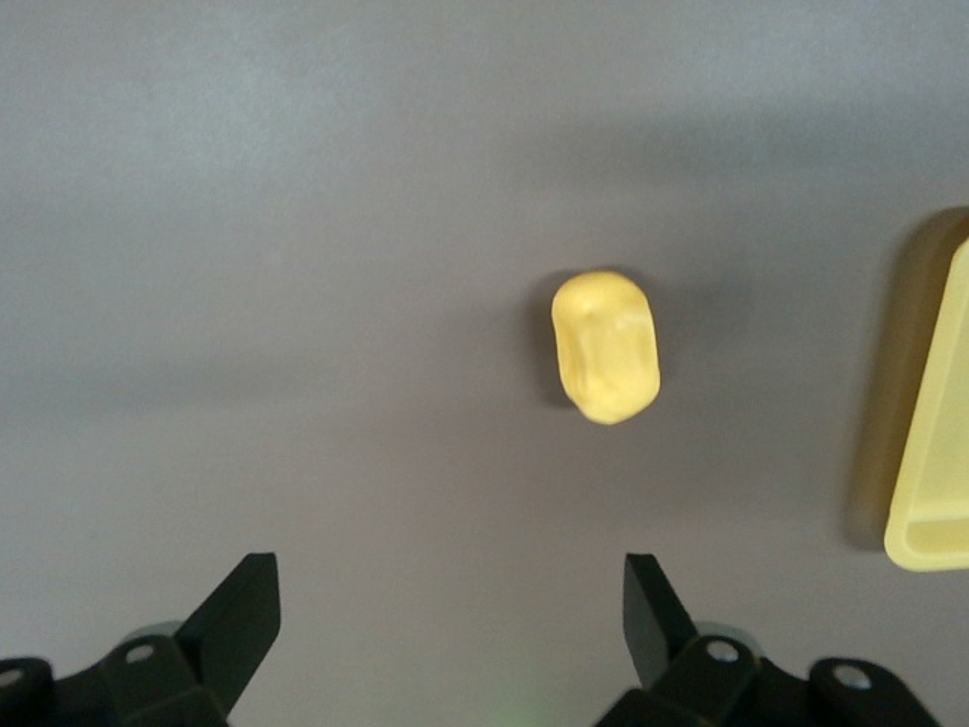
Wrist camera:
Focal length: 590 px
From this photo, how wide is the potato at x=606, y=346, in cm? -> 5.5
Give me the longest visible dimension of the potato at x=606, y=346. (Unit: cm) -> 8.6
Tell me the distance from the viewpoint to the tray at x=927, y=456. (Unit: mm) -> 398
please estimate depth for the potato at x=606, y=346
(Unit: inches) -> 12.1
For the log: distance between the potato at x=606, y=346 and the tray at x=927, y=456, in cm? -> 26.5
